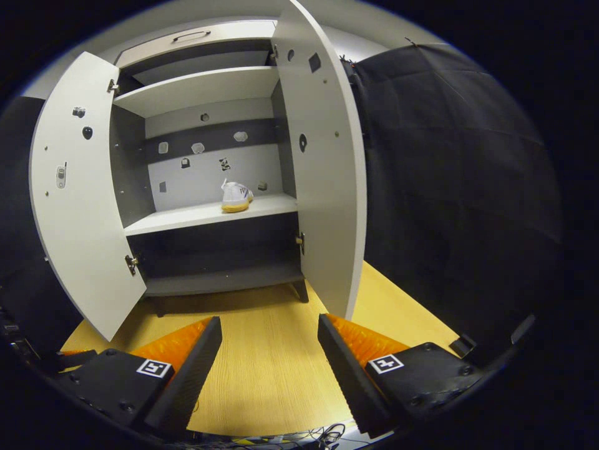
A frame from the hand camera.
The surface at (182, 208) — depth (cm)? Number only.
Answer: 61.9
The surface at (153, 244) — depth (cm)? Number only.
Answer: 53.4
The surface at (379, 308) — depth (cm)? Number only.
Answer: 50.3
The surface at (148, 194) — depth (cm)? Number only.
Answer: 54.9
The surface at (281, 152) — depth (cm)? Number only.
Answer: 62.1
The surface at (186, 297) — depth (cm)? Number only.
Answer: 57.5
